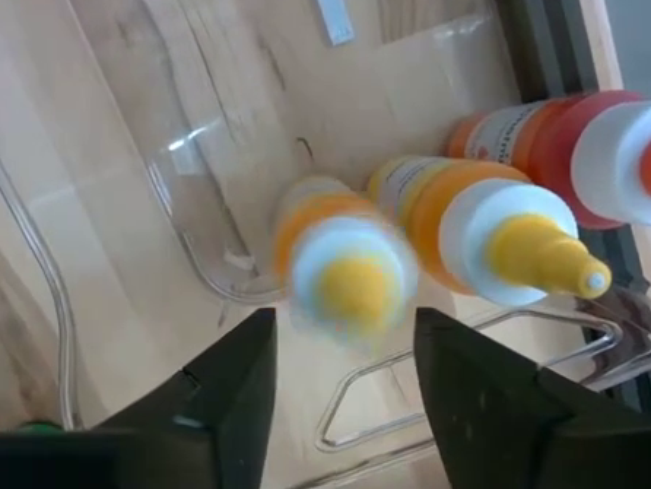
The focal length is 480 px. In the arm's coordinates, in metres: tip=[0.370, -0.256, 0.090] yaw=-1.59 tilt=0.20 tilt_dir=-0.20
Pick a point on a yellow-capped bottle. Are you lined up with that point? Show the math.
Yellow-capped bottle: at (339, 270)
Where the gripper would land: (355, 335)
Error right in the image ~ -0.005 m
Error up in the image ~ 0.017 m
Image right, in the arm's axes = (cos(yaw), sin(yaw)) = (cos(-1.59), sin(-1.59)) = (-0.019, -1.000)
Image up, in the arm's axes = (-sin(yaw), cos(yaw)) = (1.000, -0.019)
Move = error right * image right + error up * image up = -0.005 * (-0.019, -1.000) + 0.017 * (1.000, -0.019) = (0.017, 0.005) m
New position = tip + move = (0.370, -0.256) + (0.017, 0.005) = (0.387, -0.251) m
Length of the move = sqrt(0.017**2 + 0.005**2) = 0.018 m
Lined up (within 0.02 m)? 0.018 < 0.02, so yes
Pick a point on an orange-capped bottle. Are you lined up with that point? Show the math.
Orange-capped bottle: at (605, 146)
Where the gripper would land: (355, 335)
Error right in the image ~ 0.053 m
Error up in the image ~ 0.043 m
Image right, in the arm's axes = (cos(yaw), sin(yaw)) = (cos(-1.59), sin(-1.59)) = (-0.019, -1.000)
Image up, in the arm's axes = (-sin(yaw), cos(yaw)) = (1.000, -0.019)
Move = error right * image right + error up * image up = 0.053 * (-0.019, -1.000) + 0.043 * (1.000, -0.019) = (0.042, -0.054) m
New position = tip + move = (0.370, -0.256) + (0.042, -0.054) = (0.412, -0.310) m
Length of the move = sqrt(0.042**2 + (-0.054)**2) = 0.068 m
Lined up (within 0.02 m)? 0.068 >= 0.02, so no
